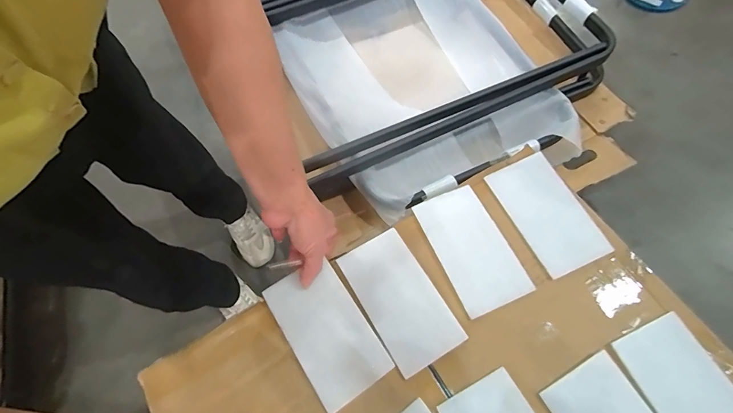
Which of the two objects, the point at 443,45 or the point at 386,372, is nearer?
the point at 386,372

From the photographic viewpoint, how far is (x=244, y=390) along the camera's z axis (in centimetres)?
38.2

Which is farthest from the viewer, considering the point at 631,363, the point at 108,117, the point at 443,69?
the point at 443,69

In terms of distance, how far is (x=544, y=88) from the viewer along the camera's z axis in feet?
3.220

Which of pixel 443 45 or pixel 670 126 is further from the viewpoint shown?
pixel 670 126

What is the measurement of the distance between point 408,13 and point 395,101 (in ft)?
1.193

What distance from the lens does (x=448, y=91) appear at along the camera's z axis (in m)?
1.082

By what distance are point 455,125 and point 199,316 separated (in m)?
0.847

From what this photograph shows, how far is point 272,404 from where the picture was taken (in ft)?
1.235

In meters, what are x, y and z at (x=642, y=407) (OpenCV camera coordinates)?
(0.264, 0.192, 0.361)

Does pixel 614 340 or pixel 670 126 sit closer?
pixel 614 340

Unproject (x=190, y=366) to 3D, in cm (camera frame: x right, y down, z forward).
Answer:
(-18.1, 16.4, 38.8)

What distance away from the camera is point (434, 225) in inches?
17.73

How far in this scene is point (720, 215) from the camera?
1.119 metres

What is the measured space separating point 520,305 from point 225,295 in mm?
682

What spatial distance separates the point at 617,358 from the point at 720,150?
1.510m

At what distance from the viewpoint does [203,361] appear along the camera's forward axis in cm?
39.2

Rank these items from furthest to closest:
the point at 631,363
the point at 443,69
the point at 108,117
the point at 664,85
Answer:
1. the point at 664,85
2. the point at 443,69
3. the point at 108,117
4. the point at 631,363

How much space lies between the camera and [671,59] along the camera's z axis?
1.332 meters

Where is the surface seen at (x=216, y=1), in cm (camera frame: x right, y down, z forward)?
(-10.7, -14.6, 27.0)

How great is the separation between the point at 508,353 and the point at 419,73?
92.4 cm

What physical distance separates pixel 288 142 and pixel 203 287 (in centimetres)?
52.3

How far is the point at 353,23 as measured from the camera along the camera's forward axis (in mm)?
1212
